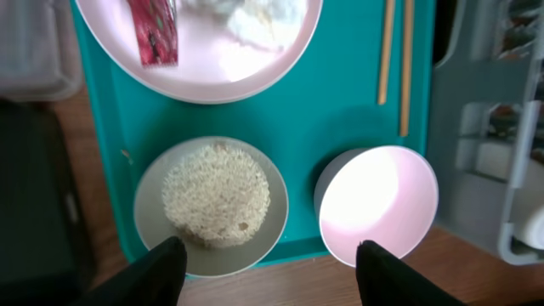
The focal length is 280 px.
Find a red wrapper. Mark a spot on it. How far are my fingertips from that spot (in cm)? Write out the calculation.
Where the fingertips would meet: pixel (270, 251), depth ≈ 9.5 cm
Red wrapper: pixel (157, 26), depth ≈ 20.6 cm
Ahead = object depth − fingertip depth = 20.6 − 9.5 = 11.1 cm
Right of the fingertips ≈ -8.6 cm
Down from the fingertips ≈ -12.9 cm
Straight-line distance = √(ahead² + right² + down²) = √(11.1² + (-8.6)² + (-12.9)²) = 19.1 cm
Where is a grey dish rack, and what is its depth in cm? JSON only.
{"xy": [480, 80], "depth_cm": 23.0}
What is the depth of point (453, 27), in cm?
24.6
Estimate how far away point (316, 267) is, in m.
0.308
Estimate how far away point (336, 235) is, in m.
0.281
